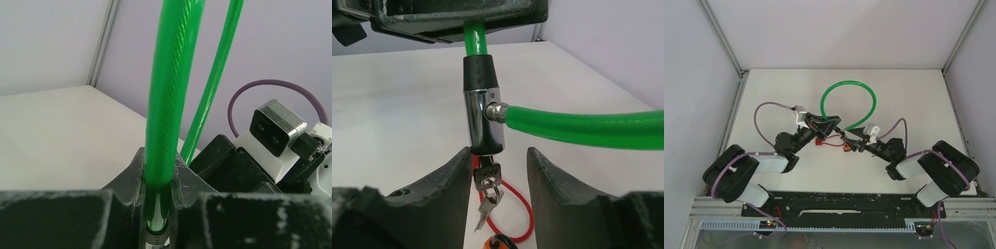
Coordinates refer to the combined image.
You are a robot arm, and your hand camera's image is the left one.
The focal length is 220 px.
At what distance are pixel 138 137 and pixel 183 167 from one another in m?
0.578

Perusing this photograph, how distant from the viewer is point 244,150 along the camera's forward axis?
233 mm

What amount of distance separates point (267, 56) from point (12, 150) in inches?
27.40

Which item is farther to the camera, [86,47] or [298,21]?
[86,47]

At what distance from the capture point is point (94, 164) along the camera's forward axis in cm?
49.2

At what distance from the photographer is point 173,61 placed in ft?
0.222

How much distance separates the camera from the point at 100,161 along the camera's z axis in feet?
1.668

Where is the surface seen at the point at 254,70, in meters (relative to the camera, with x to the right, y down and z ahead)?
(0.272, -0.165, 0.687)

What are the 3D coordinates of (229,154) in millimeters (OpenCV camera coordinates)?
(64, 30, 226)

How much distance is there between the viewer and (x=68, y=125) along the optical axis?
0.577 meters

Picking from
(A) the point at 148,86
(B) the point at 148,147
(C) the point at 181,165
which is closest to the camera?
(B) the point at 148,147

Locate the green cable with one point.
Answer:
[165, 103]

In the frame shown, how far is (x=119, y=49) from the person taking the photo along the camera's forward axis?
0.834 meters

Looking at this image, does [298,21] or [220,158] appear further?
[298,21]

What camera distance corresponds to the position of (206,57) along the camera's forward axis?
2.388 feet

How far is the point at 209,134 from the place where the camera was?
791mm

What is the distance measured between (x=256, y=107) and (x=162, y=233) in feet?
2.235

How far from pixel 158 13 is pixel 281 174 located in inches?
27.19
